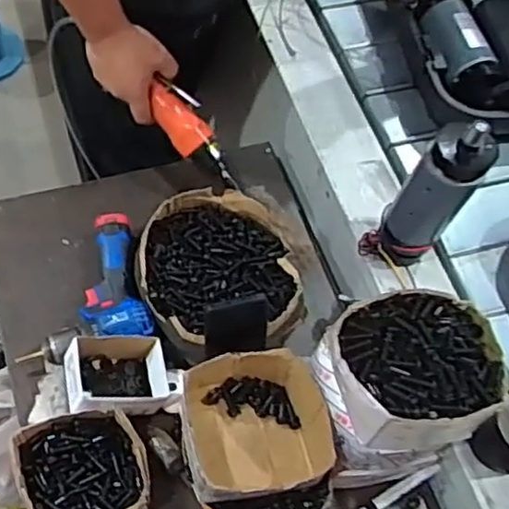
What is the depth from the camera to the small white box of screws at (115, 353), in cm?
86.9
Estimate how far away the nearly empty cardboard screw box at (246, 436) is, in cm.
77.5
